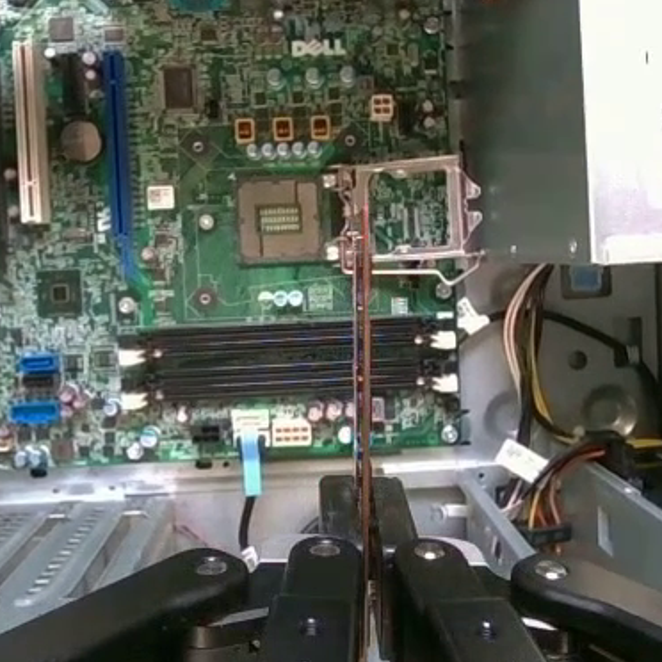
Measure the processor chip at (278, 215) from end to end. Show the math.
True size ≈ 3.9 cm
Opposite edges: (277, 181), (281, 261)
Size in pixels = √((281 - 277)² + (261 - 181)²) = 80 px
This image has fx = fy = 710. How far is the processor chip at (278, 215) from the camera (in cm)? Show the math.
Depth = focal length × true size / size in pixels = 710 × 3.9 / 80 = 34.6 cm
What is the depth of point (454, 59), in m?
0.355
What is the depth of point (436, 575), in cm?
11.0
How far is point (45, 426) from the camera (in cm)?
34.8
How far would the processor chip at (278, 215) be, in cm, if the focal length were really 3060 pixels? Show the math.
Depth = focal length × true size / size in pixels = 3060 × 3.9 / 80 = 149.2 cm
